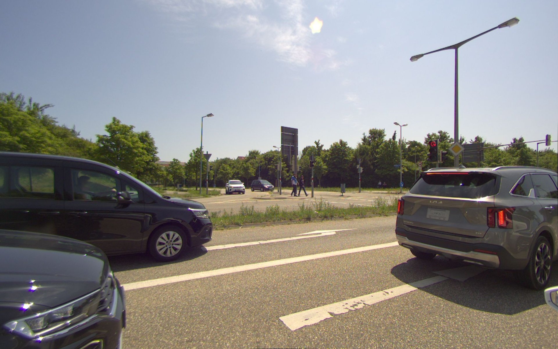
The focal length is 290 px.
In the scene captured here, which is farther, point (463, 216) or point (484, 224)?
point (463, 216)

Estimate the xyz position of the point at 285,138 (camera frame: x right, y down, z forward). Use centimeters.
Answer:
(43, -382, 2955)

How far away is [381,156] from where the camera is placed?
5729cm

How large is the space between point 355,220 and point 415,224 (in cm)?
545

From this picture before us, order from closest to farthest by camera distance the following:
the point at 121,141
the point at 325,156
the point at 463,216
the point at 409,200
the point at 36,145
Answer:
the point at 463,216 < the point at 409,200 < the point at 36,145 < the point at 121,141 < the point at 325,156

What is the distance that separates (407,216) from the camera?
4.78 m

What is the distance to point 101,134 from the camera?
27171 millimetres

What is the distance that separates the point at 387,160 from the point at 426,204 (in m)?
56.3

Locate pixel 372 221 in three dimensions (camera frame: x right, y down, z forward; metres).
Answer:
(3.13, 1.47, 9.78)

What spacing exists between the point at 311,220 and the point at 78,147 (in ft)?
107

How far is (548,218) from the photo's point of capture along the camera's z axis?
4270mm

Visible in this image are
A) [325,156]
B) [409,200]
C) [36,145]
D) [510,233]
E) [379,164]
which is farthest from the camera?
[325,156]

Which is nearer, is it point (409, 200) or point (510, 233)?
point (510, 233)

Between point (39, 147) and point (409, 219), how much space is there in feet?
85.1

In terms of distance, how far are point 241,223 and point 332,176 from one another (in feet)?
187

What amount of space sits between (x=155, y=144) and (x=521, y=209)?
132ft

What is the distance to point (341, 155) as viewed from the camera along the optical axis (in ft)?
201

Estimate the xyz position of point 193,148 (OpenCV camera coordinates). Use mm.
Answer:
(-13010, -4041, 42504)

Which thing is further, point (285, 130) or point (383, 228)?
point (285, 130)

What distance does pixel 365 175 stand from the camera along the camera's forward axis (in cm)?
5934

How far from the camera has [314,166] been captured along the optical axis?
189 feet

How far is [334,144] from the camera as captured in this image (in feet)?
204

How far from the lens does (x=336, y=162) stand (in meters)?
60.5
